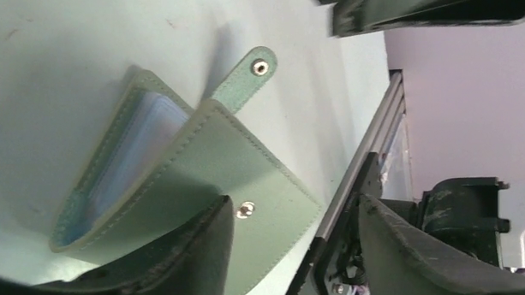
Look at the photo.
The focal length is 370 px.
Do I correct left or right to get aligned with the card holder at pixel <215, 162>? left
